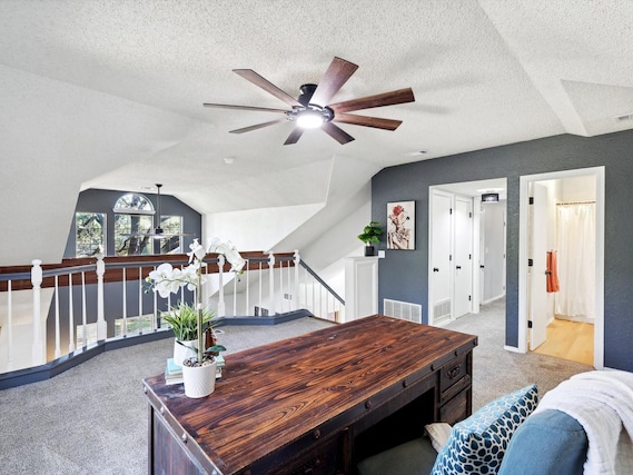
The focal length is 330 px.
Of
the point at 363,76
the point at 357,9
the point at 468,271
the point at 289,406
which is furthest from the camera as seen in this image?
the point at 468,271

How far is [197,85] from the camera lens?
96.9 inches

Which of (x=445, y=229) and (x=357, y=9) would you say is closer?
(x=357, y=9)

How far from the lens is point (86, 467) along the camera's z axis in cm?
171

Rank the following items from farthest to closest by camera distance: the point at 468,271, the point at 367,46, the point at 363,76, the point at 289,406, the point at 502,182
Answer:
the point at 468,271
the point at 502,182
the point at 363,76
the point at 367,46
the point at 289,406

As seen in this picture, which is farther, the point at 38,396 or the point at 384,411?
the point at 38,396

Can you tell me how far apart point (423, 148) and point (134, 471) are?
4.13 m

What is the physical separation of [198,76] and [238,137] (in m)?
1.46

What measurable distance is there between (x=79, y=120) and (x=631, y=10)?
3.60 meters

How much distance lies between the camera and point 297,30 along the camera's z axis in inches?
71.2

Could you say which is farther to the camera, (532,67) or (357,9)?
(532,67)

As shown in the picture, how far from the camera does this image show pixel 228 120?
130 inches

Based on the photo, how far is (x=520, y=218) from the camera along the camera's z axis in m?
3.89

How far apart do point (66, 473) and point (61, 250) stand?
327cm

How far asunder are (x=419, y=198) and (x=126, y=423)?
14.2 feet

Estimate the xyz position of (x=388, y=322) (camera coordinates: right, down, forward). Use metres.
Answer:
(0.52, 0.61, 2.37)

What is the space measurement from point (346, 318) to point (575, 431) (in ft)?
14.8

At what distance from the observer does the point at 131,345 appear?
345 centimetres

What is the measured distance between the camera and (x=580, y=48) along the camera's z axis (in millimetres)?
1717

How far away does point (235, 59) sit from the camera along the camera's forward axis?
209cm

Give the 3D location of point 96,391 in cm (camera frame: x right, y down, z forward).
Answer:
(-167, 116, 247)

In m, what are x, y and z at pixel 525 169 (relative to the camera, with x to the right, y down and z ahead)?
(2.46, -0.80, 3.87)

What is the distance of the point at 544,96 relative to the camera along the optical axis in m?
2.51
